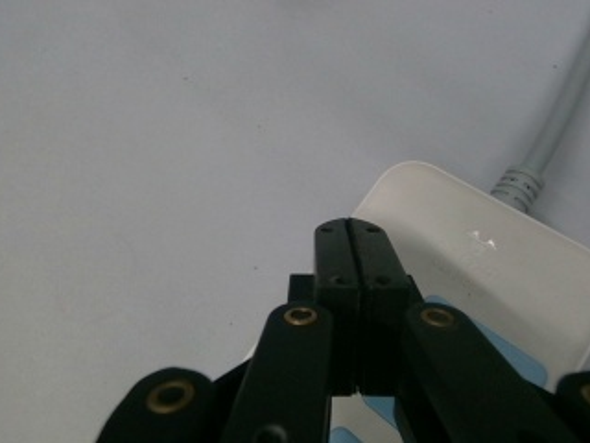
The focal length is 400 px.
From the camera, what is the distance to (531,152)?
137 millimetres

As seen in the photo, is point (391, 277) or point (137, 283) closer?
point (391, 277)

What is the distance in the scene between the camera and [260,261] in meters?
0.152

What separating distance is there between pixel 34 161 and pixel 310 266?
0.156 meters

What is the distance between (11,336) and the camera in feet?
0.564

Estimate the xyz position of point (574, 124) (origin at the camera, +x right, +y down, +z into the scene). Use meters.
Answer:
(0.098, -0.034, 0.136)

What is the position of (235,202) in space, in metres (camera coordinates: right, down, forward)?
(-0.024, -0.008, 0.164)

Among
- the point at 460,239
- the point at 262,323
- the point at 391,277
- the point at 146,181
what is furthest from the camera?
the point at 146,181

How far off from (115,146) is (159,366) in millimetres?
105

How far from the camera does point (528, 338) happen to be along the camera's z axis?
95 mm

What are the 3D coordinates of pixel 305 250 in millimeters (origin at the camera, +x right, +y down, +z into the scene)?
(4, 11, 149)

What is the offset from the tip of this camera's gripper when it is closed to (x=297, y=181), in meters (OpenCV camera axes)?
(-0.011, -0.024, 0.047)

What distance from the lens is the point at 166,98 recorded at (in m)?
0.193

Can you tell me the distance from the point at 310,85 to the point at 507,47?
0.259 feet

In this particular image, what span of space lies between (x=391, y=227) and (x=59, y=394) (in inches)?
5.63

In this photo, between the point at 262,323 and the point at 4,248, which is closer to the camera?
the point at 262,323

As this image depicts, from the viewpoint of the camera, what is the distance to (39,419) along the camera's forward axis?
0.511 feet

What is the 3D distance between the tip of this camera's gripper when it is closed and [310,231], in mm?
39

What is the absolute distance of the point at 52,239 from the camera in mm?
184

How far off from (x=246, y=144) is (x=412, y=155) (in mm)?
69

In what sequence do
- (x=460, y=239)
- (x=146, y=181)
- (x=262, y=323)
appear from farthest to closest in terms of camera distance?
1. (x=146, y=181)
2. (x=262, y=323)
3. (x=460, y=239)

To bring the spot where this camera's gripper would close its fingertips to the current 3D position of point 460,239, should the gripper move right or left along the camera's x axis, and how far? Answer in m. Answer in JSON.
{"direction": "right", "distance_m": 0.033}

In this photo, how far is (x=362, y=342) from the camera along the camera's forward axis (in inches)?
3.00

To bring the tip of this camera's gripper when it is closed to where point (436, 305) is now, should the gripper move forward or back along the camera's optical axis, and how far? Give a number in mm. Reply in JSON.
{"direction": "back", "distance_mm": 39}

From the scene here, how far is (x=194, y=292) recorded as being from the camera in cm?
15.5

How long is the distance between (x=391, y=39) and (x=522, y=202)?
9.0 centimetres

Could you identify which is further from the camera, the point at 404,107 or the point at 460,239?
the point at 404,107
